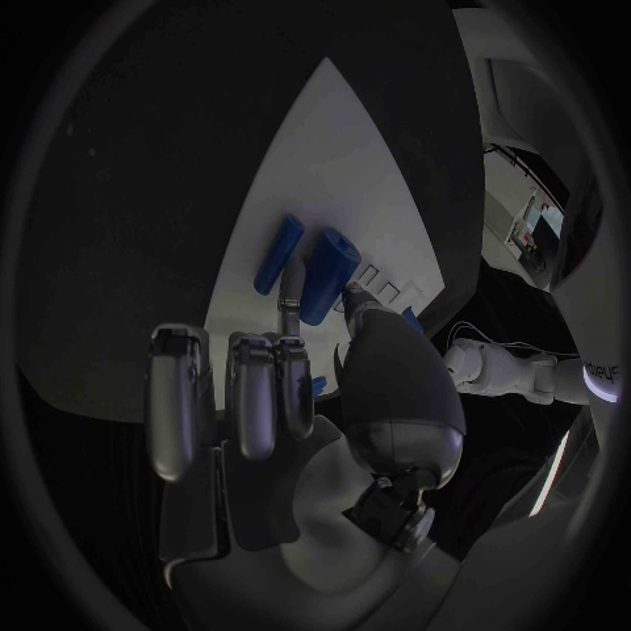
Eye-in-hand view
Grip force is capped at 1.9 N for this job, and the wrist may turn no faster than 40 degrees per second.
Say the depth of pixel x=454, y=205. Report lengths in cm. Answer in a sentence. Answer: The distance from the camera to pixel x=454, y=205 is 16.5cm.
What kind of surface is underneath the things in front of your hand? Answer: They are on a pale, flat surface that narrows to a point at its far end.
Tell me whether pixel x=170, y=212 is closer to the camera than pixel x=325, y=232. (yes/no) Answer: Yes
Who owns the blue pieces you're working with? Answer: I can't tell from the photo.
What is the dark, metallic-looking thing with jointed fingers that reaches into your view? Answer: A robotic hand
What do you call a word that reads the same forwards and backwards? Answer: A palindrome
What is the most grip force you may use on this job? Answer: I may use at most 1.9 N of grip force.
